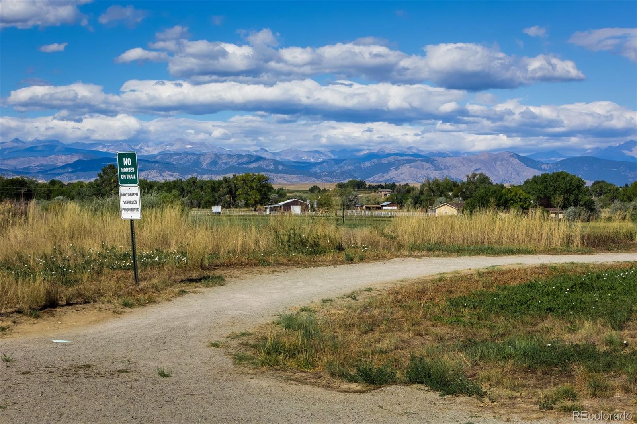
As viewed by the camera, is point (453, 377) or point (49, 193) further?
point (49, 193)

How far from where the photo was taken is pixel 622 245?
22922mm

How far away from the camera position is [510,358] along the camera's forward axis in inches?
279

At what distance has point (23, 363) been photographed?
6820mm

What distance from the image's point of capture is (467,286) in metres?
12.3

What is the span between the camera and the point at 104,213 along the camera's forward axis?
65.1 feet

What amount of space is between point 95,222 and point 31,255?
4.82 metres

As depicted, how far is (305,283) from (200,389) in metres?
7.25

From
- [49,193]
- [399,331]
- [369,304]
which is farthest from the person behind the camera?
[49,193]

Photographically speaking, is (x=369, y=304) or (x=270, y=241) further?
(x=270, y=241)

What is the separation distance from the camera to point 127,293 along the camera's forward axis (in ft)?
36.7

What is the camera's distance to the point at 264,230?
1858 cm

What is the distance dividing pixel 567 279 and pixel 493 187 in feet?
193

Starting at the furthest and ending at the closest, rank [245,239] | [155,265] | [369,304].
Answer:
1. [245,239]
2. [155,265]
3. [369,304]

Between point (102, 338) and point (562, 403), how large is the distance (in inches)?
240

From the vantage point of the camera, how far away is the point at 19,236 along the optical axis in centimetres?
1530

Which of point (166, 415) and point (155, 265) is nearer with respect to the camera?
point (166, 415)

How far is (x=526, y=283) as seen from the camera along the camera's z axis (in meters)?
12.4

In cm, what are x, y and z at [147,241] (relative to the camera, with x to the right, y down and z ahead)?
(-506, 87, 1688)

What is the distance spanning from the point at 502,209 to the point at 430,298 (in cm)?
1731

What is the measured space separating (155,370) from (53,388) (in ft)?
3.74

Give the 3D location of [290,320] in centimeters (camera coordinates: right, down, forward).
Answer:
(-44, 170, 890)

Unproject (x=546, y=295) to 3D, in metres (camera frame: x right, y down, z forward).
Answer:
(4.38, 1.61, 10.97)
